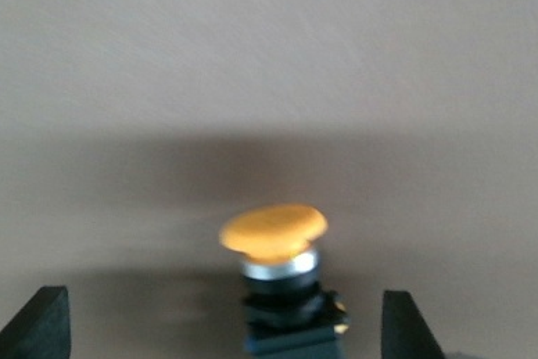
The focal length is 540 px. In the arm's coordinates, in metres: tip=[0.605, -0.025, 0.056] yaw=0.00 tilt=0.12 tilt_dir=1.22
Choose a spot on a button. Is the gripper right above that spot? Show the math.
Button: pixel (284, 316)
Where the gripper would land: (232, 254)
Offset right in the picture ≈ 0.020 m
Offset up in the picture ≈ -0.019 m
Picture right, in the arm's axes = (cos(yaw), sin(yaw)) = (cos(0.00), sin(0.00)) = (1.000, 0.000)
Picture up, in the arm's axes = (-sin(yaw), cos(yaw)) = (0.000, 1.000)
Move = offset right · picture right + offset up · picture up = 0.020 · (1.000, 0.000) + (-0.019) · (0.000, 1.000) = (0.020, -0.019) m
Target = tip + move = (0.605, -0.025) + (0.020, -0.019) = (0.625, -0.044) m
Distance to move = √(0.020² + (-0.019)²) = 0.028 m
Lined up (within 0.02 m)? 0.028 ≥ 0.02, so no
